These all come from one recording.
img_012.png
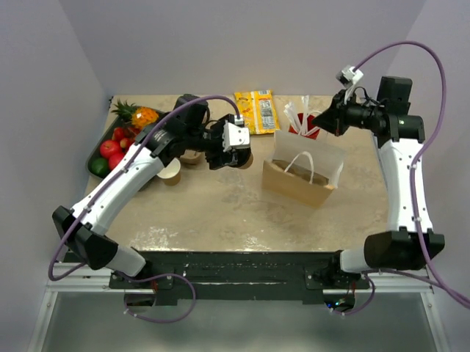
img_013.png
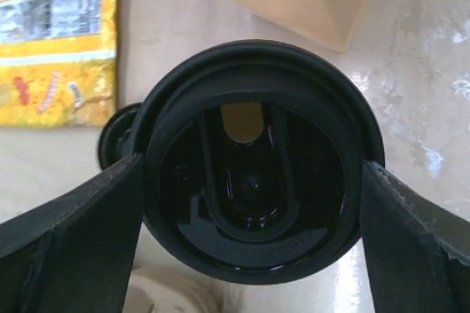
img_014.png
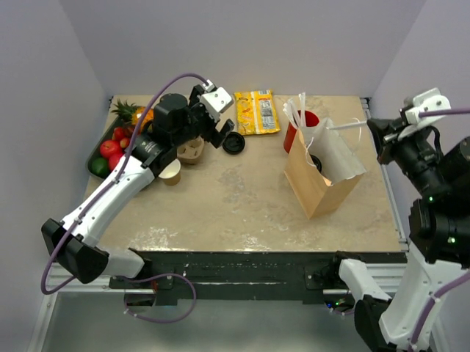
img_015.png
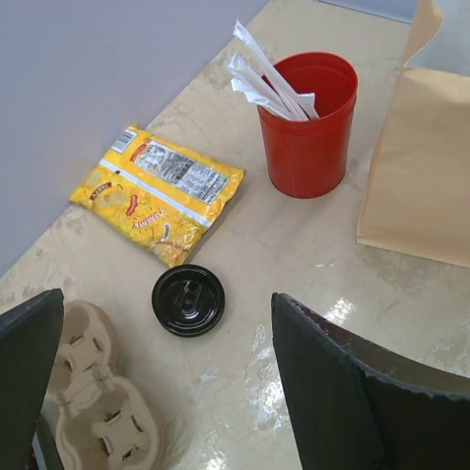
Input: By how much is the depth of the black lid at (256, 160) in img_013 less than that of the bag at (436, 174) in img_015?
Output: 175 millimeters
